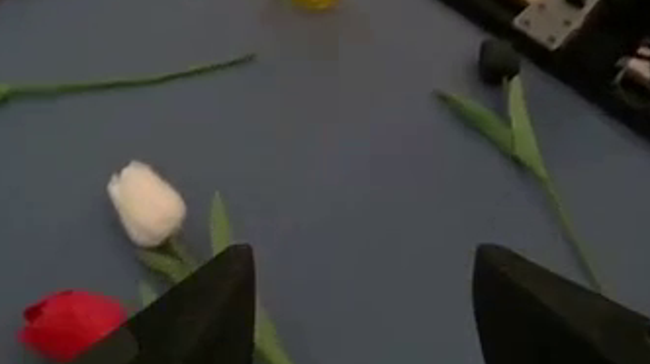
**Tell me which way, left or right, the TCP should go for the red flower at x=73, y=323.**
Left, that's it.

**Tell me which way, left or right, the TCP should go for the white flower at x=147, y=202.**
Left, that's it.

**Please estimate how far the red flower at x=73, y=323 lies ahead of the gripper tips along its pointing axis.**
14 centimetres along the approach axis.

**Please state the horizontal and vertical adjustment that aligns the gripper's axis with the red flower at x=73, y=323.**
It's 11 centimetres left and 10 centimetres down in the gripper's frame.

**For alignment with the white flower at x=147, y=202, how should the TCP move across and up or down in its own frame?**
Shift 10 centimetres left and 8 centimetres down.

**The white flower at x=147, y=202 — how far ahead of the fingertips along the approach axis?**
That'd be 21 centimetres.

